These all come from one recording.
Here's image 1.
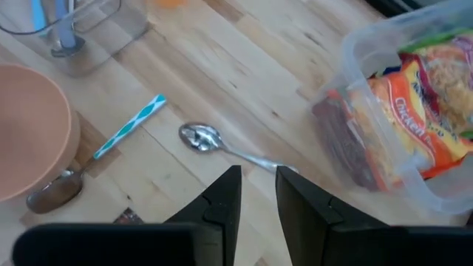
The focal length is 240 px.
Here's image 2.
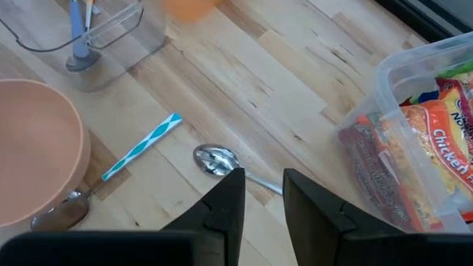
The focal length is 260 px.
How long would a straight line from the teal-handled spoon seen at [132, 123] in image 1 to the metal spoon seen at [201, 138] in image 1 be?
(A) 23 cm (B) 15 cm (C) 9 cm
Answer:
C
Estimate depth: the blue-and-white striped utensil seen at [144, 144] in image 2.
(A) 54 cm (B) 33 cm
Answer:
B
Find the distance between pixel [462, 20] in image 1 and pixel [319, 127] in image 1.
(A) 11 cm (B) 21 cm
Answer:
B
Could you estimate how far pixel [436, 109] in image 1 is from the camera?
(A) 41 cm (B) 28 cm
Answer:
B
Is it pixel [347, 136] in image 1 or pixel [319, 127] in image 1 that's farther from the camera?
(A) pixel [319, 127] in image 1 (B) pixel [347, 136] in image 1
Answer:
A
